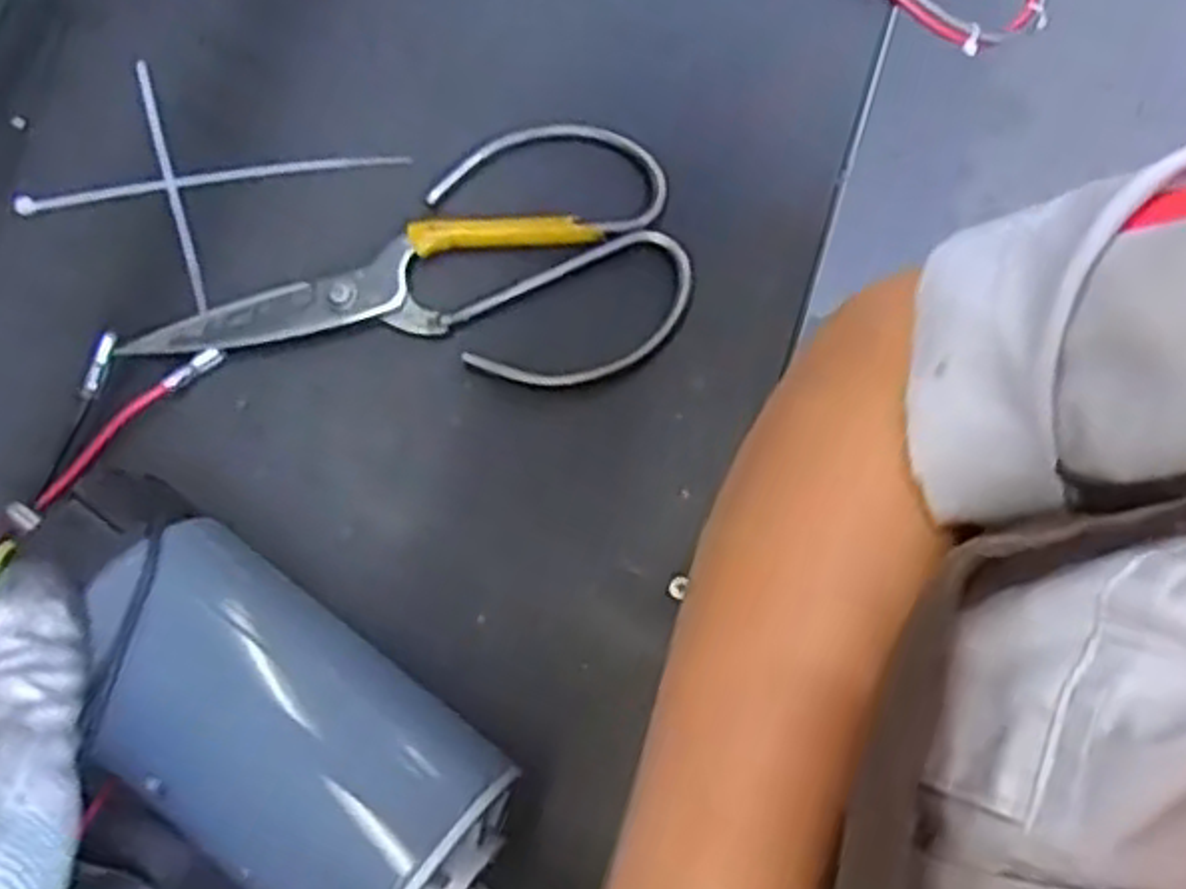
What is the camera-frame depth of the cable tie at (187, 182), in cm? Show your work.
Opposite edges: (13, 207), (408, 157)
Real size parallel to the image plane ≈ 15.4 cm
Size in pixels = sqrt((408 - 13)^2 + (207 - 157)^2) = 398 px
Focal length ≈ 1120 px
Depth = focal length * real size / size in pixels = 1120 * 15.4 / 398 = 43.3 cm
